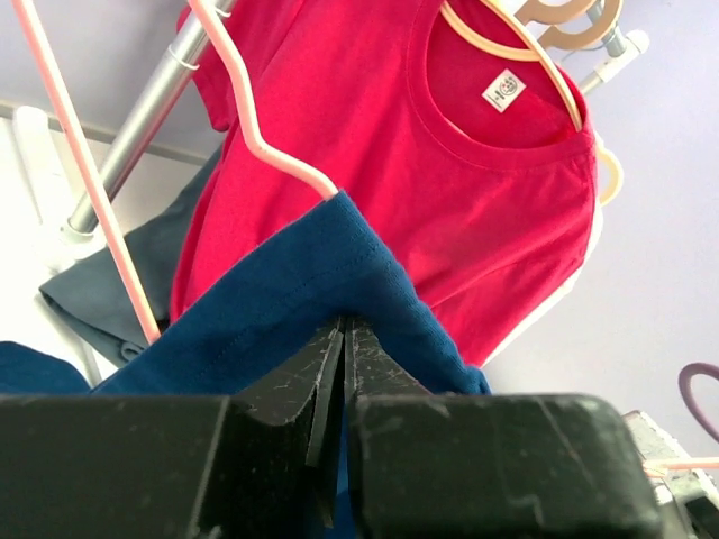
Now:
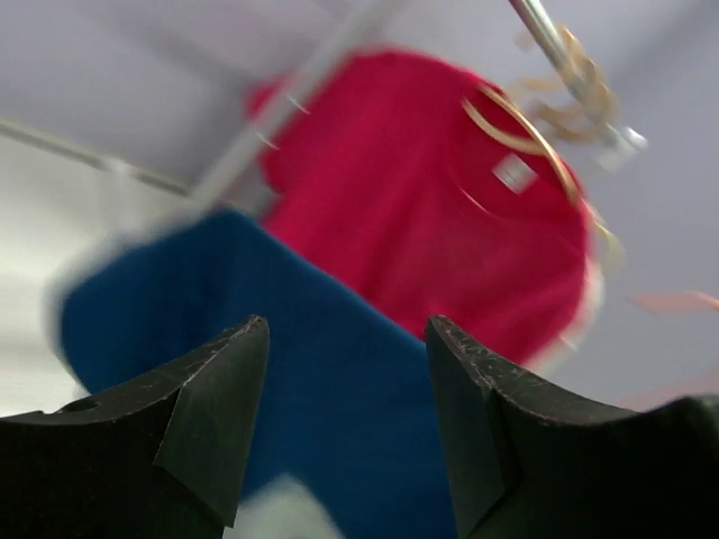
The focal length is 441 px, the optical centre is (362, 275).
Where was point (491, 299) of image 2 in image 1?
[482, 242]
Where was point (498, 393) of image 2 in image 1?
on the gripper
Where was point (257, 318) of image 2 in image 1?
on the gripper
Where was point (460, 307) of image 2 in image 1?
[446, 253]
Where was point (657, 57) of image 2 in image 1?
out of view
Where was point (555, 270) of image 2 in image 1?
[554, 203]
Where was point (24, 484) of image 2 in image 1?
on the gripper
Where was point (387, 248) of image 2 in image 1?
[359, 192]
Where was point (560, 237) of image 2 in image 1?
[559, 164]
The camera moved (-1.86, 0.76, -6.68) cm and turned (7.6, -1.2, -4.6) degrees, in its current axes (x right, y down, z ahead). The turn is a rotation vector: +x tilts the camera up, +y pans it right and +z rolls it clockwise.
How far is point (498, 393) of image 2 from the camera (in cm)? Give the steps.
In image 1: it moves with the camera, so can't triangulate
Depth ≈ 7.9 cm
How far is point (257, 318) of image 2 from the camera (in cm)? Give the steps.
In image 1: it moves with the camera, so can't triangulate
Depth ≈ 13.9 cm
